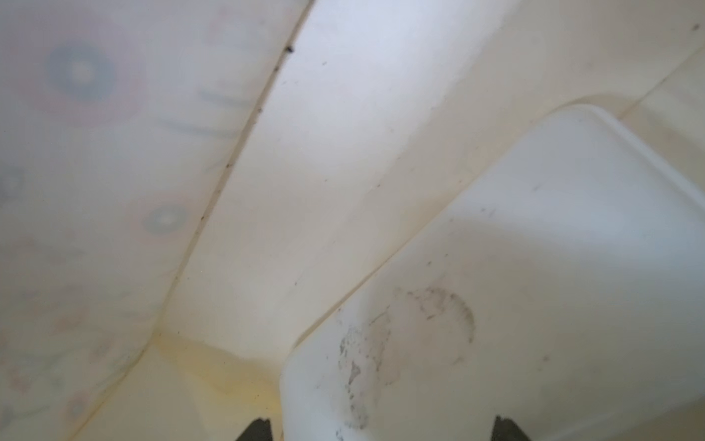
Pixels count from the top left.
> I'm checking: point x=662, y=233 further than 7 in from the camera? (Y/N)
N.
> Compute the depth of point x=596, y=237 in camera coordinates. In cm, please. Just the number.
10.2
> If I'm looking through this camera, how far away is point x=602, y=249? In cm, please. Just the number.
10.0
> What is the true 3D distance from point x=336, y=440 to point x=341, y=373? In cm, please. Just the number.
2.7
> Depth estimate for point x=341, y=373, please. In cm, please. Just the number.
16.2
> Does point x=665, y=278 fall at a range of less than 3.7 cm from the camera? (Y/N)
N.
